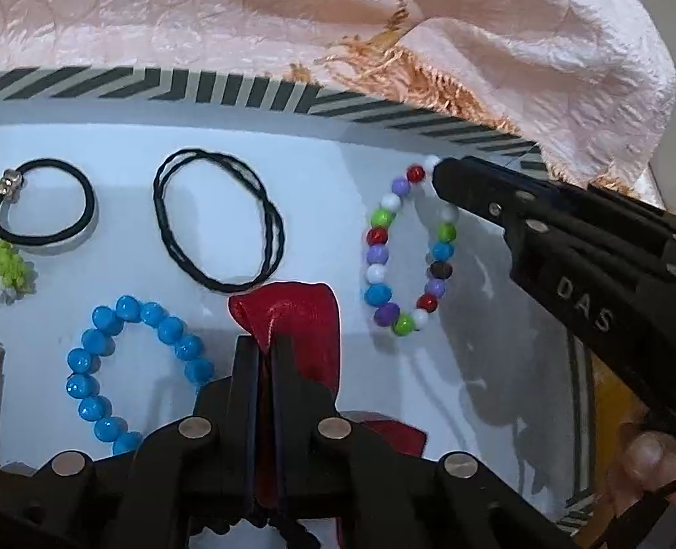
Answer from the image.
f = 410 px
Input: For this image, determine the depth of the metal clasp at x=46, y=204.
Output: 13.2 cm
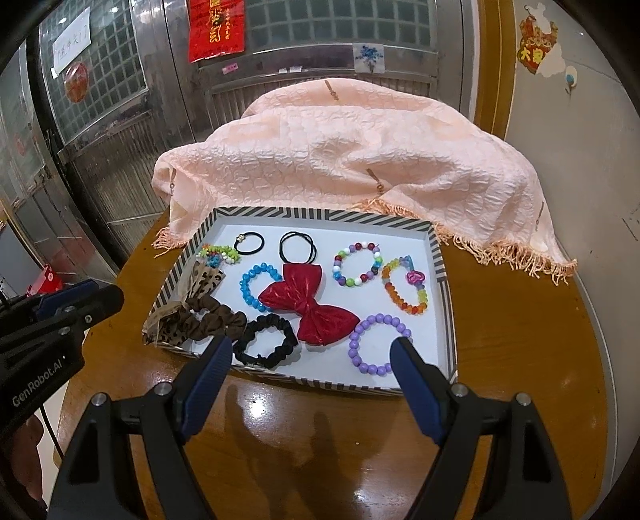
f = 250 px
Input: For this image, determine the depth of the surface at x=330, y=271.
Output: 30.9 cm
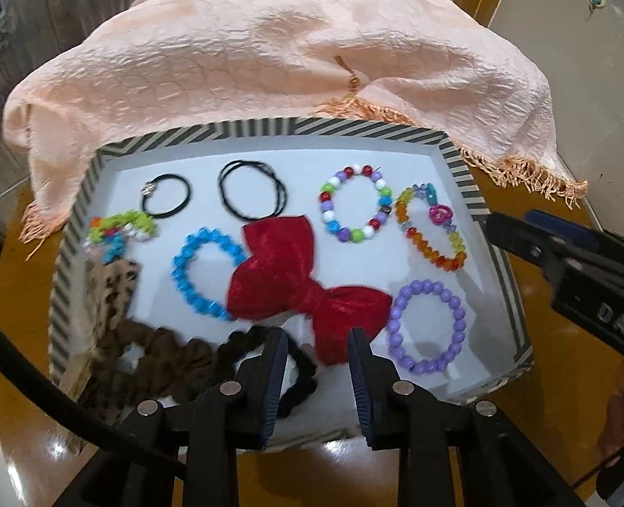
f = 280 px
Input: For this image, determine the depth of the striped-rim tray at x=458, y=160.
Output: 22.0 cm
